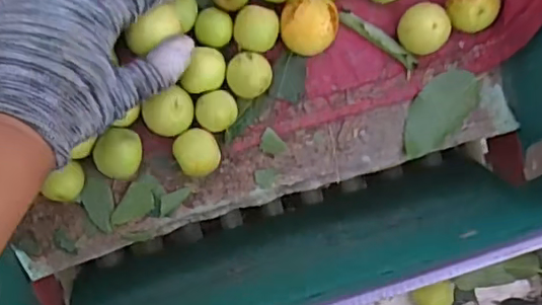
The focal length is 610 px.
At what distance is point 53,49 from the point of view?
32.7cm

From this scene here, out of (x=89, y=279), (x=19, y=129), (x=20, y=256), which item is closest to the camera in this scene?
(x=19, y=129)

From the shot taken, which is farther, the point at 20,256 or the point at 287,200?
the point at 287,200

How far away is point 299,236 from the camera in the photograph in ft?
1.67

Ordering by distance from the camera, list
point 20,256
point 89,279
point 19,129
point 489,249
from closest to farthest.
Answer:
point 19,129, point 489,249, point 20,256, point 89,279

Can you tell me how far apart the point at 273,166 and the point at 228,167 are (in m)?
0.03

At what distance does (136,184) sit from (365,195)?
0.21 m

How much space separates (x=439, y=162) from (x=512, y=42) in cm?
16.5

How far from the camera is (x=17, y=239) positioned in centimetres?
42.2

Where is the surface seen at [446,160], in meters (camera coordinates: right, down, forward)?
(0.161, 0.008, 0.568)

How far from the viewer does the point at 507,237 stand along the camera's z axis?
1.281 feet

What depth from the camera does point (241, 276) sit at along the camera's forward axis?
46.7 centimetres

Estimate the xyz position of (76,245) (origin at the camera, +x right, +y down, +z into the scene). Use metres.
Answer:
(-0.141, 0.068, 0.433)

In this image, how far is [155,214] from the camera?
44.1 cm

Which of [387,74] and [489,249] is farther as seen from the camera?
[387,74]

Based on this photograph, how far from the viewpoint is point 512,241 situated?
37.9 centimetres

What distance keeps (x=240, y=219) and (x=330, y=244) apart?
0.323 ft

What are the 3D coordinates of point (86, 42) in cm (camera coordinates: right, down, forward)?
(-10.0, -5.9, 33.0)

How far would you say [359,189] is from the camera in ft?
1.80

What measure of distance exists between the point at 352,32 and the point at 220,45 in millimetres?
93

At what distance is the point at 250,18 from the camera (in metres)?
0.41

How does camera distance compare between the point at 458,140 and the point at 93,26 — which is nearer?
the point at 93,26

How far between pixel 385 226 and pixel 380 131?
3.24 inches
